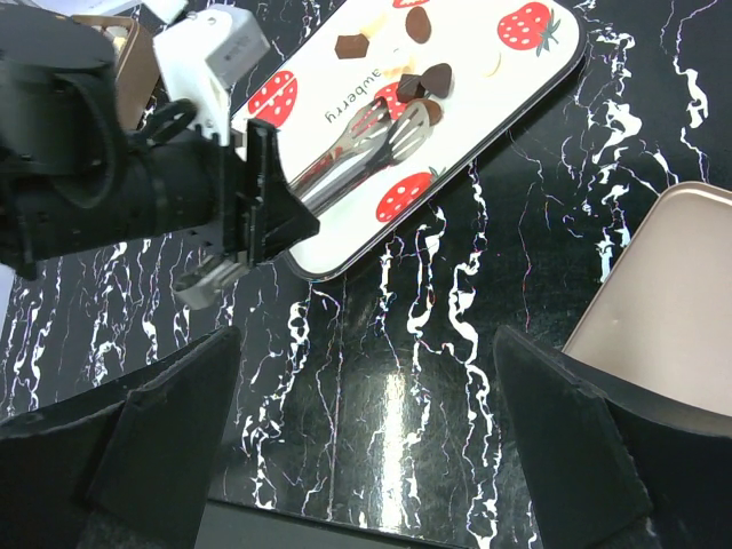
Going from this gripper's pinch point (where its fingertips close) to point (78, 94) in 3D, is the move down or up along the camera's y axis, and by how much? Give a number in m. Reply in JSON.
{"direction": "up", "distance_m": 0.100}

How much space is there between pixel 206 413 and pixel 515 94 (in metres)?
0.398

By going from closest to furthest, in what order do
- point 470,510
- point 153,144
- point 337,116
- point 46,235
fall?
point 46,235 < point 153,144 < point 470,510 < point 337,116

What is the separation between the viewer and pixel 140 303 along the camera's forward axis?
1.853 ft

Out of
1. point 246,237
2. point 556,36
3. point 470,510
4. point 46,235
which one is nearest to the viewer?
point 46,235

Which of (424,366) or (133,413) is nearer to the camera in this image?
(133,413)

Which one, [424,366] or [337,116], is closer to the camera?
[424,366]

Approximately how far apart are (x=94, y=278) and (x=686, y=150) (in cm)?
69.1

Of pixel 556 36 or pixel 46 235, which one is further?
pixel 556 36

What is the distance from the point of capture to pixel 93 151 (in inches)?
8.39

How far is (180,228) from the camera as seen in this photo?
0.287m

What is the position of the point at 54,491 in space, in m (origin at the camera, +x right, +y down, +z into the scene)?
(-0.045, 0.030, 0.063)

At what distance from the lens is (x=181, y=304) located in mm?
535

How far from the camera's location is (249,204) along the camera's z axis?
0.976 ft

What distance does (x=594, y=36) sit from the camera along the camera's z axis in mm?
398

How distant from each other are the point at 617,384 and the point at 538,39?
1.371ft

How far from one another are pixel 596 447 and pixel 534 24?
446mm

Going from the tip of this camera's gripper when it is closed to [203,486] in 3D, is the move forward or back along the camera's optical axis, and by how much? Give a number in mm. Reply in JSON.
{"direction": "back", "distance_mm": 32}

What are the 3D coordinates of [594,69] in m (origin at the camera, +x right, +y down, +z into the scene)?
(0.198, -0.186, 0.392)

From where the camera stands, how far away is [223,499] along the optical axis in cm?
45.4

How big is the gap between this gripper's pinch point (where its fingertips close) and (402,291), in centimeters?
27.4

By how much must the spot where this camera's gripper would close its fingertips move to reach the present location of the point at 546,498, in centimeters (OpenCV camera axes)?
(4.4, 3.3, -4.2)

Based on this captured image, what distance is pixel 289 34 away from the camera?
55.8 cm

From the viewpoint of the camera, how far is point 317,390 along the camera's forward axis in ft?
1.430

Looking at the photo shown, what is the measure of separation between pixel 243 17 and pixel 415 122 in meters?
0.211

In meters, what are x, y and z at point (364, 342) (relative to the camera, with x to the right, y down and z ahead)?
(-0.006, 0.060, 0.426)
